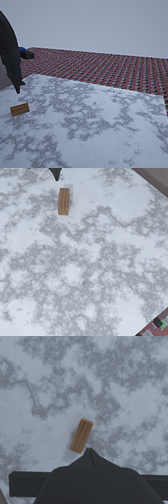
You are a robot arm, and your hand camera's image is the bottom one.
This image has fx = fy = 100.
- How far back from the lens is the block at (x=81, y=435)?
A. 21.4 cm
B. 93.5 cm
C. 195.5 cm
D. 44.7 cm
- A.
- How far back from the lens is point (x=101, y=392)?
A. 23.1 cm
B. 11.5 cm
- A.
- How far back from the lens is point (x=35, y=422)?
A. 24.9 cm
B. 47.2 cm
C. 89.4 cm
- A.
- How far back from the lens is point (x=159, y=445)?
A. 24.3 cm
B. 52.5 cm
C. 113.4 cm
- A.
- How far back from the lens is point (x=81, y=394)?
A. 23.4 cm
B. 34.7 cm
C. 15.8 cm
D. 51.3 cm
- A.
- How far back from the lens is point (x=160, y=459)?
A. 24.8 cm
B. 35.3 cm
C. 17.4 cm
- A.
